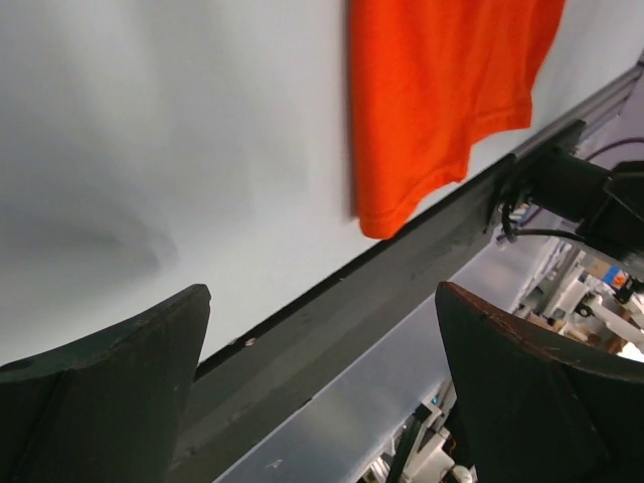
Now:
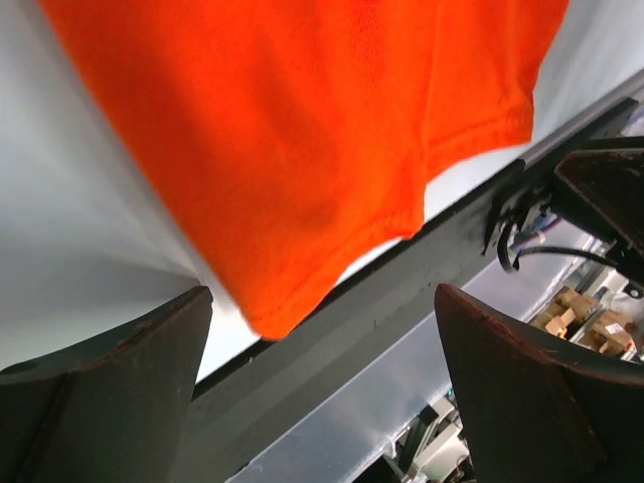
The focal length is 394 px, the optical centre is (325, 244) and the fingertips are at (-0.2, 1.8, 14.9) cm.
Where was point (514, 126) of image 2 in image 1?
[520, 114]
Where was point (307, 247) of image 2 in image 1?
[409, 171]
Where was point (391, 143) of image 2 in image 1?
[461, 106]
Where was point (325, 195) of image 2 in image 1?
[425, 134]
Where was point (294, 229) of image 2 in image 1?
[406, 154]
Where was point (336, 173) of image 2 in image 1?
[433, 119]
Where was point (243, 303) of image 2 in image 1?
[375, 203]
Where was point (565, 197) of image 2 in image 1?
[542, 188]
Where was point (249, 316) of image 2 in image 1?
[375, 213]
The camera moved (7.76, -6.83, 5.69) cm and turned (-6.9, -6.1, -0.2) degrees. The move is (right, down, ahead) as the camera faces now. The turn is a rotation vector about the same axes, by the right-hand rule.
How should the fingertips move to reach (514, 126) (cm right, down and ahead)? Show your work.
In image 1: (520, 114)
Lens distortion: small
With the camera's turn undone = (520, 114) rotated by (6.9, 6.1, 0.2) degrees = (588, 49)
Parallax in y = 49 - 126 = -77 px
Pixels from centre = 49 - 244 = -195 px
Depth = (focal length · move down - pixels from centre · move ahead) / parallax = (394 · (-6.83) - (-195) · 5.69) / (-77) = (-2691.02 - (-1109.55)) / (-77) = -1581.47 / (-77) = 20.5 cm
Right of the camera = (x - centre x) · depth / focal length = (514 - 325) · 20.5 / 394 = 9.8 cm
Down from the camera = (y - centre y) · depth / focal length = (126 - 244) · 20.5 / 394 = -6.1 cm
Offset = (right, down, depth) - fingertips = (9.8, -6.1, 20.5) - (-0.2, 1.8, 14.9) = (10.0, -7.9, 5.6) cm
If I closed now, would that point be between the fingertips? no
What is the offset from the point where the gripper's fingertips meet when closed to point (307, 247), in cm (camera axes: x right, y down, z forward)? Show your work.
In image 1: (409, 171)
Lens distortion: small
With the camera's turn undone = (409, 171) rotated by (6.9, 6.1, 0.2) degrees = (458, 118)
Parallax in x = 458 - 307 = 151 px
Pixels from centre = 458 - 325 = 133 px
Depth = (focal length · move right - pixels from centre · move ahead) / parallax = (394 · 7.76 - 133 · 5.69) / 151 = (3057.44 - 756.77) / 151 = 2300.67 / 151 = 15.2 cm
Right of the camera = (x - centre x) · depth / focal length = (307 - 325) · 15.2 / 394 = -0.7 cm
Down from the camera = (y - centre y) · depth / focal length = (247 - 244) · 15.2 / 394 = 0.1 cm
Offset = (right, down, depth) - fingertips = (-0.7, 0.1, 15.2) - (-0.2, 1.8, 14.9) = (-0.5, -1.7, 0.3) cm
If I closed now, would that point be between the fingertips? maybe
